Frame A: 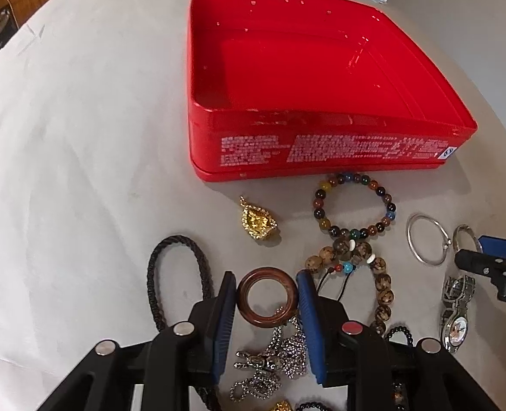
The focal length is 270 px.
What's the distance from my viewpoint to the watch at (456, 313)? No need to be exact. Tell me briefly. Close to 146 mm.
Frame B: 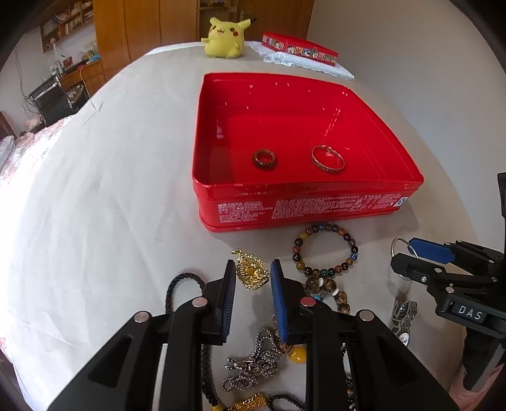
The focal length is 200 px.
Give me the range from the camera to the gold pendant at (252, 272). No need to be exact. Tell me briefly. 135 mm.
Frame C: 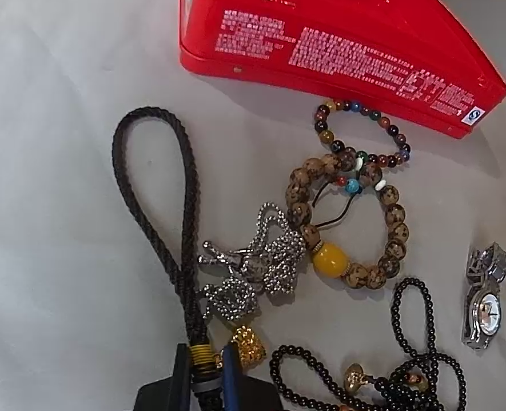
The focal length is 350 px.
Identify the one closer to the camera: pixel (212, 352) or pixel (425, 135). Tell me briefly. Closer: pixel (212, 352)
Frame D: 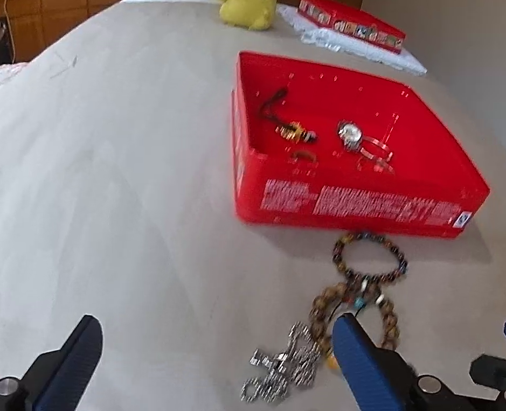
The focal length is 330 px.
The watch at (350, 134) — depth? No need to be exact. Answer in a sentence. I'd estimate 383 mm.
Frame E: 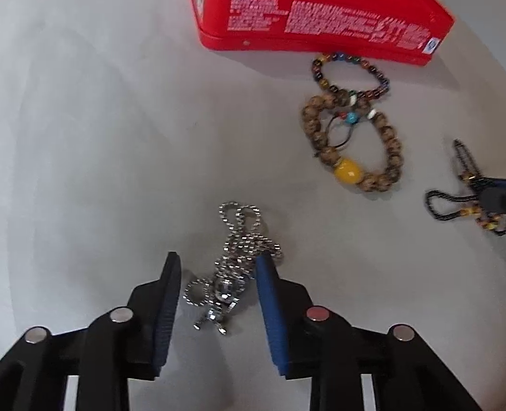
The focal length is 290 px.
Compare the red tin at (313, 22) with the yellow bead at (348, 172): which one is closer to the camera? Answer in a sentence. It's the yellow bead.
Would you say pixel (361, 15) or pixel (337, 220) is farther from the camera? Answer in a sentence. It would be pixel (361, 15).
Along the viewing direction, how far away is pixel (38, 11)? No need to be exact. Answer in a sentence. That's 184 mm.
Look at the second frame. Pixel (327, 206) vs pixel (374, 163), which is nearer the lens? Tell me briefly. pixel (327, 206)
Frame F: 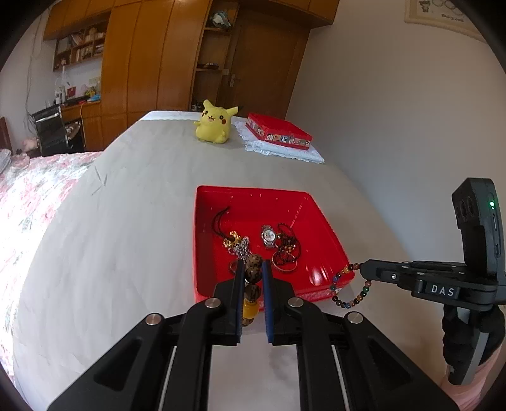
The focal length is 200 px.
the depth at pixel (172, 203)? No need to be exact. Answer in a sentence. I'd estimate 401 mm.
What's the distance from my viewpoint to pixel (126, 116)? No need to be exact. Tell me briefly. Depth: 1634 mm.
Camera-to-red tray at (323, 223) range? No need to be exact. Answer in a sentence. The red tray at (323, 223) sits about 376 mm away.
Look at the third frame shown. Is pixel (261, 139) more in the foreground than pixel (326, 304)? No
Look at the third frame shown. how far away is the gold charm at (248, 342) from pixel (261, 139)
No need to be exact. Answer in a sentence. The distance is about 104 mm.
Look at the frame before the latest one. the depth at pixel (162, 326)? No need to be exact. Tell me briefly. Roughly 81 mm.
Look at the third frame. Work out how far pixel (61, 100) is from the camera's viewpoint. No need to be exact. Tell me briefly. About 159 mm.
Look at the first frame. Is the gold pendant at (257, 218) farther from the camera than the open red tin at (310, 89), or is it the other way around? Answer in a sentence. My answer is the open red tin.
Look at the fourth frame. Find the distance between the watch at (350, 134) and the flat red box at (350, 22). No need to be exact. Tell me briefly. Around 514 mm, point to point.
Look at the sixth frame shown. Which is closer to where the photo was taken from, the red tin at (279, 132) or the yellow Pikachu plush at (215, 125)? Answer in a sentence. Pretty sure it's the yellow Pikachu plush.
